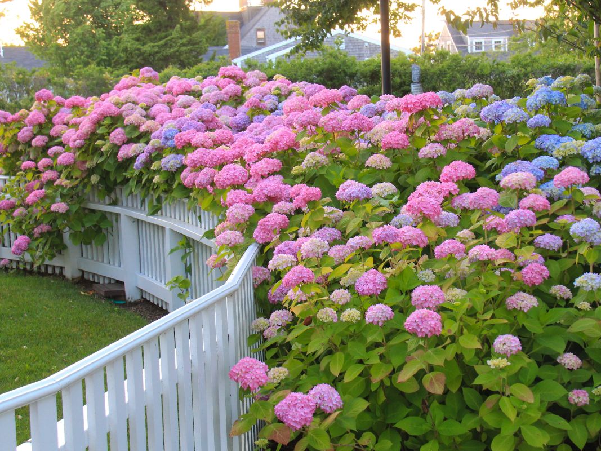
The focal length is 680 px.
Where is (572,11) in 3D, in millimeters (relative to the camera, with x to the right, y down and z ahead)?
(2478, -1947, 6173)

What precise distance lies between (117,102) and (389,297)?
4730mm

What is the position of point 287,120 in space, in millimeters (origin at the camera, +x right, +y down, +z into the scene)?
(-85, -691, 4461)

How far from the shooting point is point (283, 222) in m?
3.50

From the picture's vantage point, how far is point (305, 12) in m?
8.29

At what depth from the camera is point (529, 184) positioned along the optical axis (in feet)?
9.44

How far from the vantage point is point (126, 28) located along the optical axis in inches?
1387

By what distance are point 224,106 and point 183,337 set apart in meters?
4.19

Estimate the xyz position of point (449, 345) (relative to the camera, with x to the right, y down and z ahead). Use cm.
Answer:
(53, 43, 242)

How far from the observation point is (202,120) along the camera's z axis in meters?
5.50

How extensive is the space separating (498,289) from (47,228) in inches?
229

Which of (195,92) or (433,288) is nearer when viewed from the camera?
(433,288)

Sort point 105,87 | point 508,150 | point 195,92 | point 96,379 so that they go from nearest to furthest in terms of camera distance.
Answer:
point 96,379
point 508,150
point 195,92
point 105,87

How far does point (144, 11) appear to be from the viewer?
3498 centimetres

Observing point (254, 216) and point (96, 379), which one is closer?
point (96, 379)

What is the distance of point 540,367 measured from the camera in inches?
100

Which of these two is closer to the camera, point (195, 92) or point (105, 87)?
point (195, 92)

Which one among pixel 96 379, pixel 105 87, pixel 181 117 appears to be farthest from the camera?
pixel 105 87

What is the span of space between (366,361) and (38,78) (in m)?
27.4

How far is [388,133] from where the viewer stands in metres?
3.91

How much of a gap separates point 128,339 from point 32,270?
266 inches

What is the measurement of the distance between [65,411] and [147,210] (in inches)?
170

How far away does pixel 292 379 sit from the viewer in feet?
9.02
